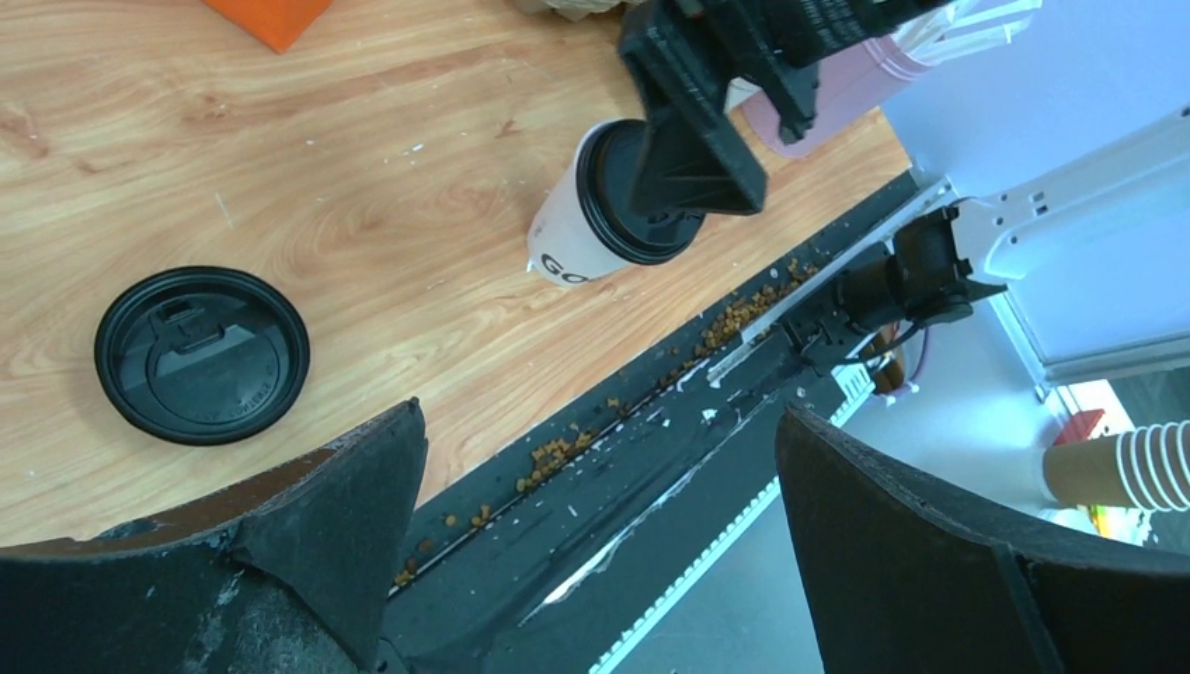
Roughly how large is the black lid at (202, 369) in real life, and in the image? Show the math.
Real size ≈ 9.2 cm
Endpoints: (202, 267), (202, 444)
Size in pixels = 444 - 267 = 177 px
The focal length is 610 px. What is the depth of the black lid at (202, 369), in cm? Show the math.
Depth = focal length × real size / size in pixels = 610 × 9.2 / 177 = 31.7 cm
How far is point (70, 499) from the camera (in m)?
0.292
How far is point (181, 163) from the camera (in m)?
0.351
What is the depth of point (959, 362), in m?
0.700
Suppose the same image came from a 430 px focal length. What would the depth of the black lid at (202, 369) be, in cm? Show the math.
Depth = focal length × real size / size in pixels = 430 × 9.2 / 177 = 22.4 cm
